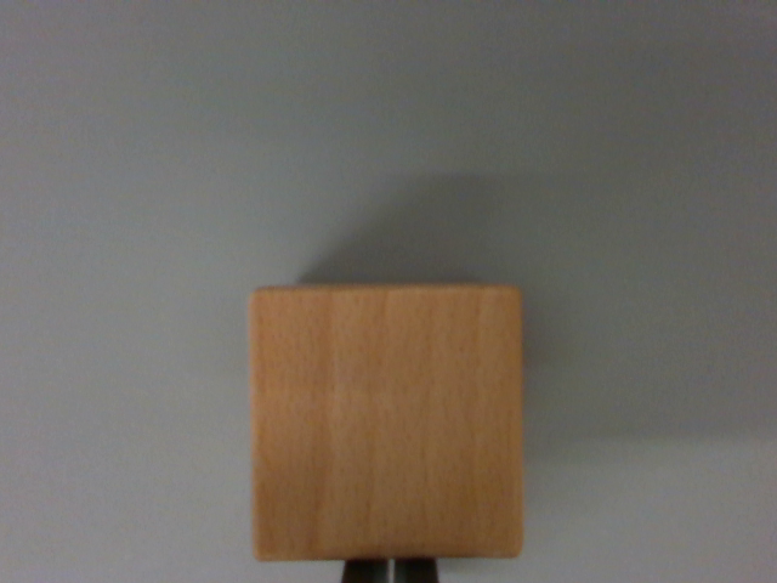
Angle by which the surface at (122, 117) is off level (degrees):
0
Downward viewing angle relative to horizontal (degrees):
88
